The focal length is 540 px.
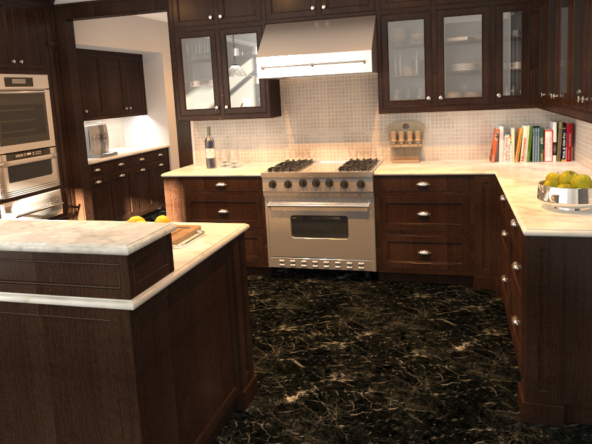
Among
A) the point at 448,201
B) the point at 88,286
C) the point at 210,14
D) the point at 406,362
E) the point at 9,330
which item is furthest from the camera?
the point at 210,14

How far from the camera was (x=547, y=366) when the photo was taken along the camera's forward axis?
251cm

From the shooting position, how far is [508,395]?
280cm

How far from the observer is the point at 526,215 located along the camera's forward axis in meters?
2.62

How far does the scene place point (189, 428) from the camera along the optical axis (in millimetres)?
2293

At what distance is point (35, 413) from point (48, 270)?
1.83 ft

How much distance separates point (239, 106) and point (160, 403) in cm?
313

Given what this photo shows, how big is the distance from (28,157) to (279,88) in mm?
2440

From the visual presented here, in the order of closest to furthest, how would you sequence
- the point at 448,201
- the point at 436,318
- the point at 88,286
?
the point at 88,286, the point at 436,318, the point at 448,201

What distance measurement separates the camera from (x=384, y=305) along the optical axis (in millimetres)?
3980

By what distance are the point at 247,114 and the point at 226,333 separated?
8.32ft

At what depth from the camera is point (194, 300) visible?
7.53ft

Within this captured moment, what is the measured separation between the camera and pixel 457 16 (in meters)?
4.05

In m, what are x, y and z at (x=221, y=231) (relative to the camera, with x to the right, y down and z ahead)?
(-0.36, 0.04, 2.63)

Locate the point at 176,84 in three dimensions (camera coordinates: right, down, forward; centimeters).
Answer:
(-108, -124, 482)

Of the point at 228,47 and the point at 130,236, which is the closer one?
the point at 130,236

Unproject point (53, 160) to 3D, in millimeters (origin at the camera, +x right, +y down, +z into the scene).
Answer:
(-2407, -612, 5376)

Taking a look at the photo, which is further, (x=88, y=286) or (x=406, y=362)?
(x=406, y=362)

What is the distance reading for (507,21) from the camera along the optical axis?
156 inches

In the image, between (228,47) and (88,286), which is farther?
(228,47)

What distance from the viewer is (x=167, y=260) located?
2.03 metres

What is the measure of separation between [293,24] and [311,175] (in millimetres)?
1273

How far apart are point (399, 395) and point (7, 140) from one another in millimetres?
4015
